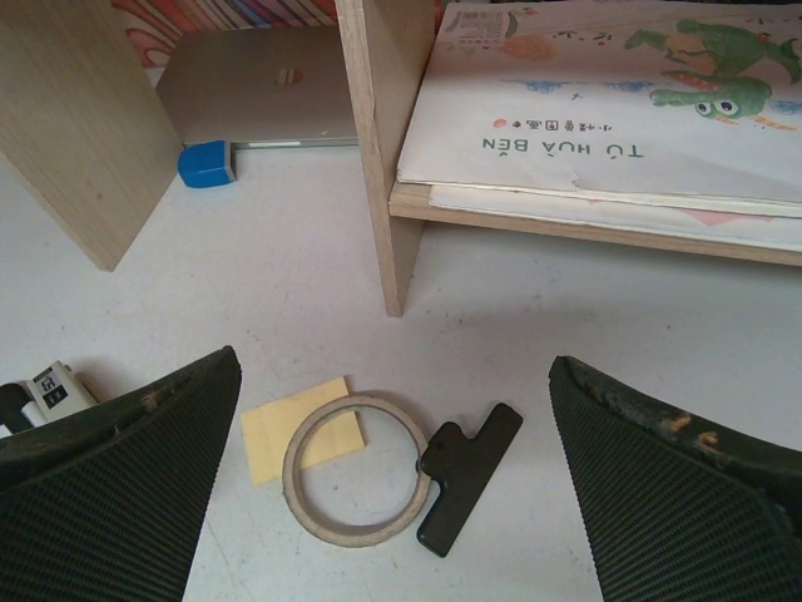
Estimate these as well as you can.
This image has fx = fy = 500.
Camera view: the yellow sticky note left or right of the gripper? Left.
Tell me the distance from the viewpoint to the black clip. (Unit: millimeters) 305 millimeters.
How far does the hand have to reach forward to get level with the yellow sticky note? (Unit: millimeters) 69 millimeters.
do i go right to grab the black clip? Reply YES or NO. YES.
